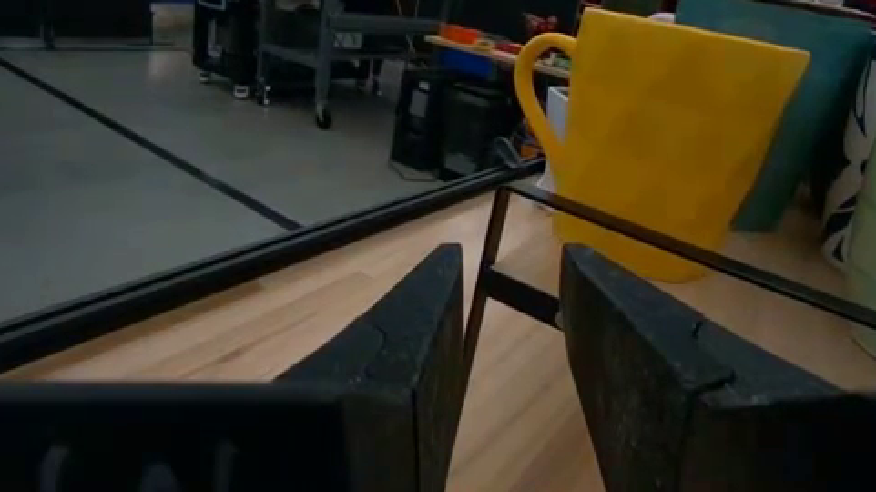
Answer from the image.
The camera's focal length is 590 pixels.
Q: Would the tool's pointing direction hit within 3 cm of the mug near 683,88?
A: No.
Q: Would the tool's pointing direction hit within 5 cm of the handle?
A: Yes.
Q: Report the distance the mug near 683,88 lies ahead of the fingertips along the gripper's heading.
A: 10.7 cm.
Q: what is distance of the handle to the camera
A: 26.7 cm.
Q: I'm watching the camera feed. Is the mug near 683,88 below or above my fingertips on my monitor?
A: Above.
